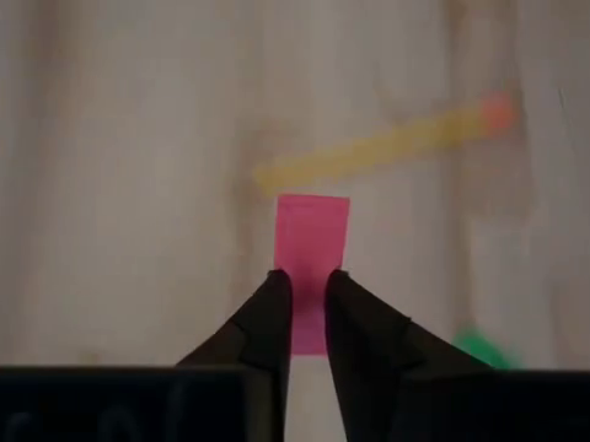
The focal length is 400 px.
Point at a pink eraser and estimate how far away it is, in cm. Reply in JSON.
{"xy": [311, 215], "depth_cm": 10.0}
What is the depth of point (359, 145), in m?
0.24
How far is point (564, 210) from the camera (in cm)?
24.5
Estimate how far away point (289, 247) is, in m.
0.10
